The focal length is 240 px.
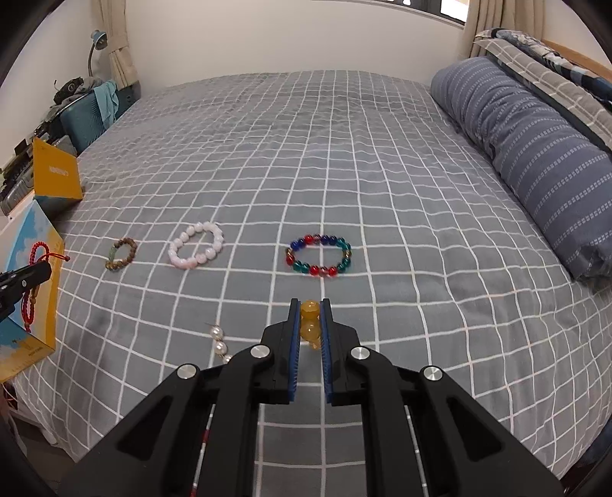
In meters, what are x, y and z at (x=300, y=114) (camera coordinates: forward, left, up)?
(0.580, 0.033, 0.375)

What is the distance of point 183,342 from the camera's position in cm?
18.6

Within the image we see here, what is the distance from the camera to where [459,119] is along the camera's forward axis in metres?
0.556

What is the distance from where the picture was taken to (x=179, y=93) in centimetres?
76.9

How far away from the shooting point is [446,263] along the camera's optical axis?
24.9cm

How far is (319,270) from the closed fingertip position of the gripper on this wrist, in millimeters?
113

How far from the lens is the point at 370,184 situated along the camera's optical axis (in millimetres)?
355

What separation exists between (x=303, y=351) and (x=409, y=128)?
0.620 meters

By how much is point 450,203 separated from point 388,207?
11.6cm

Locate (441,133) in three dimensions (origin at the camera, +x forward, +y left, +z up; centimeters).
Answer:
(55.4, -37.8, 33.9)

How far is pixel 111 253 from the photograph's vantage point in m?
0.246

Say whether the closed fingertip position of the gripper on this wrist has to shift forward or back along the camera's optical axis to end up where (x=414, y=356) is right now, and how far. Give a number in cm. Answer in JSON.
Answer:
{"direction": "forward", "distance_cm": 5.4}

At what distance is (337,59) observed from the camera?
0.780m

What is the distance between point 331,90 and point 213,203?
0.655 m

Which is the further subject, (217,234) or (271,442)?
(217,234)

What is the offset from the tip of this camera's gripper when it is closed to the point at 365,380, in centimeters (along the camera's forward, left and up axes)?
(-6.4, -1.5, -0.5)

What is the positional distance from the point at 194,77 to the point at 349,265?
4.005ft

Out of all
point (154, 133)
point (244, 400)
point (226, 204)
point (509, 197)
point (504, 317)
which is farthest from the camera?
point (154, 133)

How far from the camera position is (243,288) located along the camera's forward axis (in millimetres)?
226

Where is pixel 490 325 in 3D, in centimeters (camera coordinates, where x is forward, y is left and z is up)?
(19.4, -19.6, -8.4)

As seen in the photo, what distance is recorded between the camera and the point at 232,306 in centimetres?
21.2

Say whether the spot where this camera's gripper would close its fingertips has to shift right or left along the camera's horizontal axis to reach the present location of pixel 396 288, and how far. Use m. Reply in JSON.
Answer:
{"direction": "right", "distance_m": 0.085}

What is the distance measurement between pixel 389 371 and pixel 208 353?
17.6cm

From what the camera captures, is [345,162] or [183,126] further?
[183,126]

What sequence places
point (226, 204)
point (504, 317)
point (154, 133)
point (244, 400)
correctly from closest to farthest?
point (244, 400) < point (504, 317) < point (226, 204) < point (154, 133)

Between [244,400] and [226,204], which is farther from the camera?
[226,204]

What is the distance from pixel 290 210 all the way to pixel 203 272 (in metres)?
0.138
